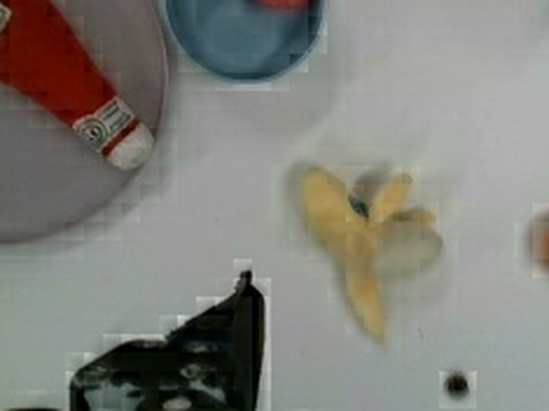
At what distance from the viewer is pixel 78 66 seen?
1.647 feet

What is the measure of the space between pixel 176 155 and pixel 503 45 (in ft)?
0.880

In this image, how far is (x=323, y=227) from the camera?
545mm

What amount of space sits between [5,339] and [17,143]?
0.148 meters

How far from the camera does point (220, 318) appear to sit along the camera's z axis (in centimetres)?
13.4

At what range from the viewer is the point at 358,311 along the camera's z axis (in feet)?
1.796

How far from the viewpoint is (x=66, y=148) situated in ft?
1.784

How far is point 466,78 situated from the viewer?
55.6 cm

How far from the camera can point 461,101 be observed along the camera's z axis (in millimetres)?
554

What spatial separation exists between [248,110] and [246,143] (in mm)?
26

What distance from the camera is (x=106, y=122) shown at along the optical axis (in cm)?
51.4

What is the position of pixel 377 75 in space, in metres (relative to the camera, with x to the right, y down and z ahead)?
(0.080, -0.101, 0.556)

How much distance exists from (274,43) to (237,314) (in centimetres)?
42.6

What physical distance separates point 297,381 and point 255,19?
0.897 ft

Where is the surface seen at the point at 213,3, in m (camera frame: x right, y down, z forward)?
(-0.046, -0.152, 0.536)

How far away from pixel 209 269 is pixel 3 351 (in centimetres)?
16.5

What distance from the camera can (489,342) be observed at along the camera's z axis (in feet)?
1.786

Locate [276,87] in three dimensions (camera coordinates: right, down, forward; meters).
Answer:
(0.002, -0.092, 0.556)
